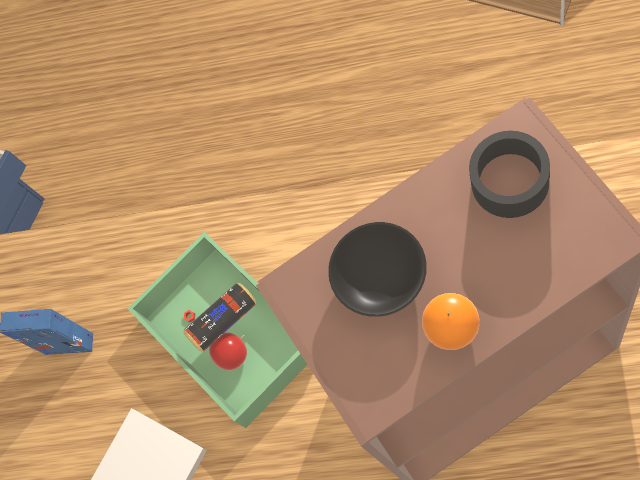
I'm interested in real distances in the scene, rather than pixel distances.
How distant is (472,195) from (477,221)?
3.6 cm

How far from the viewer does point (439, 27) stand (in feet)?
9.638

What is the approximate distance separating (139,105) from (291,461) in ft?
5.287

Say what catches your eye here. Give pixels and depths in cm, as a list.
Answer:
- box [46,331]: 175.1 cm
- can [219,317]: 176.1 cm

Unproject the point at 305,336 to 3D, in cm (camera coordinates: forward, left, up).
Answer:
(124.1, 1.8, -12.0)

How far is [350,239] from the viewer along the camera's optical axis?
1243 millimetres

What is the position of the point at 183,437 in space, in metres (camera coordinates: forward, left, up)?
(1.784, 0.244, -0.353)

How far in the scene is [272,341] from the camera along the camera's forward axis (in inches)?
72.12

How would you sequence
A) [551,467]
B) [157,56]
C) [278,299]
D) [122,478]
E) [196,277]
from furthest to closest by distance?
[157,56] → [196,277] → [122,478] → [551,467] → [278,299]

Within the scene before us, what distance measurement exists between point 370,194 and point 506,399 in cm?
46.2

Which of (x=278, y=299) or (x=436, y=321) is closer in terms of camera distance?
(x=436, y=321)

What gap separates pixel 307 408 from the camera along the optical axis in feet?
5.842

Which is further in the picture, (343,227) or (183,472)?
(183,472)

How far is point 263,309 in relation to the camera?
6.089ft

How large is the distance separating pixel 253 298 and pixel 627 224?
76.7 centimetres

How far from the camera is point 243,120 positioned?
2.968 metres

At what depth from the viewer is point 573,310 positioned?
1458 mm

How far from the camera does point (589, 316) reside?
1.451 metres
